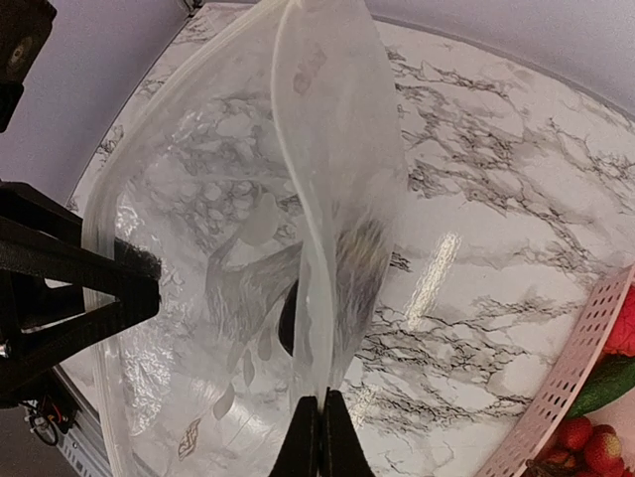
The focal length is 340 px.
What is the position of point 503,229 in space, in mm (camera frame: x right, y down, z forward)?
(204, -7, 320)

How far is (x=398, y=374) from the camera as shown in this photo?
0.311 m

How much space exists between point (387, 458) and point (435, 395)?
0.268 ft

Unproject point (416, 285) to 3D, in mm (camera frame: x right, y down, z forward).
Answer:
(107, 50, 330)

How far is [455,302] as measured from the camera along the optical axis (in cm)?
31.5

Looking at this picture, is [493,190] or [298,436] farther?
[493,190]

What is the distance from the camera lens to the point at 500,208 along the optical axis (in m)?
0.326

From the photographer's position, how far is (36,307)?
0.393 feet

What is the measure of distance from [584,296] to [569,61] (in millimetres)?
305

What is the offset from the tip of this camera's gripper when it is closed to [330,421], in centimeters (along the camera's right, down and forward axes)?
(0.4, -0.7, -1.8)

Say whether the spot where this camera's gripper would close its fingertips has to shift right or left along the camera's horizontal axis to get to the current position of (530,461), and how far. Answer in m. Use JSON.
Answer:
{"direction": "right", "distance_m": 0.171}

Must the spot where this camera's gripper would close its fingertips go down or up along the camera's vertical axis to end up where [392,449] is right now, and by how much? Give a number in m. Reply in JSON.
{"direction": "down", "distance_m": 0.162}

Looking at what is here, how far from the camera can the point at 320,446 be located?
69 millimetres

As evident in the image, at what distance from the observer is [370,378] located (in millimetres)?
317

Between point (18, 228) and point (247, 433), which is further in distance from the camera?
point (247, 433)

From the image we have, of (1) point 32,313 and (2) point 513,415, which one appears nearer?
(1) point 32,313

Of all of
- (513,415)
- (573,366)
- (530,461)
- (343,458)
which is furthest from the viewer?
(513,415)

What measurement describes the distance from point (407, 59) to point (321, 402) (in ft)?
1.454

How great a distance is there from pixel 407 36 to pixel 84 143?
1.923 feet

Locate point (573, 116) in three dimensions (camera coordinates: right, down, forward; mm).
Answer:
(334, -150, 324)

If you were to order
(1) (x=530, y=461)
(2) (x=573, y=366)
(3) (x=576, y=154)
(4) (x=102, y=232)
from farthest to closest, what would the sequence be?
(3) (x=576, y=154) → (2) (x=573, y=366) → (1) (x=530, y=461) → (4) (x=102, y=232)

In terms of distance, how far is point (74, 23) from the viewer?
0.425 meters

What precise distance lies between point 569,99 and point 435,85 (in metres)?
0.187

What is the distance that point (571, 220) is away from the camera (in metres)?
0.300

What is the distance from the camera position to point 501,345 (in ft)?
0.956

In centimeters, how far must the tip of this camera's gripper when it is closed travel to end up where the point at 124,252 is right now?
9.7

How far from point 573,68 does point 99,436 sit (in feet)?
2.765
